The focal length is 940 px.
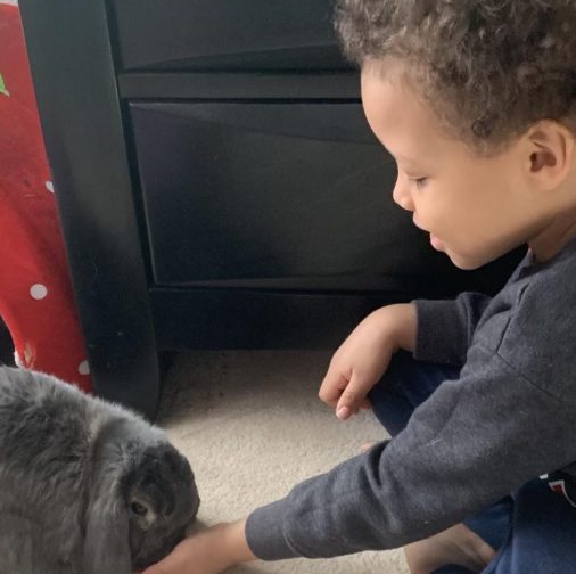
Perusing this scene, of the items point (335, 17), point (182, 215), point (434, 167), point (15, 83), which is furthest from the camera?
point (15, 83)

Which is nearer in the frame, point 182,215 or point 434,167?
point 434,167

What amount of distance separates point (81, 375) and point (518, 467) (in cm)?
64

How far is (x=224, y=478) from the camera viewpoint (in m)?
1.10

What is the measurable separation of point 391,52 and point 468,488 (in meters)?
0.35

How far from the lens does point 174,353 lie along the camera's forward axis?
1.31 meters

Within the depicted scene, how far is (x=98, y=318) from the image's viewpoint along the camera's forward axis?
1.10 m

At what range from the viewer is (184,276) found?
42.3 inches

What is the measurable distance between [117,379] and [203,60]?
16.7 inches

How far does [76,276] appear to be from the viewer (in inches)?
42.2

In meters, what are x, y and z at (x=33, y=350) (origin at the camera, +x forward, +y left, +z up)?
(1.14, 0.31, -0.08)

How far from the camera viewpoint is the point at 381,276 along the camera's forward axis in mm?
1060

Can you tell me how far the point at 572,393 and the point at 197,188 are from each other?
469mm

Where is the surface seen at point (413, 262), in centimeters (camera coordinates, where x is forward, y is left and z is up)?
(104, -14, 3)

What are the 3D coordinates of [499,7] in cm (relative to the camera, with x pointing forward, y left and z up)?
(66, -15, 19)

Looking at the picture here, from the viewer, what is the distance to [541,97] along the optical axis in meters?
0.67

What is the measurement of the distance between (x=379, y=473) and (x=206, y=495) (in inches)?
12.9

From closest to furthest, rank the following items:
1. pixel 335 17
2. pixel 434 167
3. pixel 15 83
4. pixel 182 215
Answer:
pixel 434 167 → pixel 335 17 → pixel 182 215 → pixel 15 83

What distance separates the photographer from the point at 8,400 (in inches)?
36.9

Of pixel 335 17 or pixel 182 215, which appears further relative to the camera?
pixel 182 215

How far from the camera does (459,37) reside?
667 millimetres

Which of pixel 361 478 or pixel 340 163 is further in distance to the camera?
pixel 340 163

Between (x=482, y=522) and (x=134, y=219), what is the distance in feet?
1.57
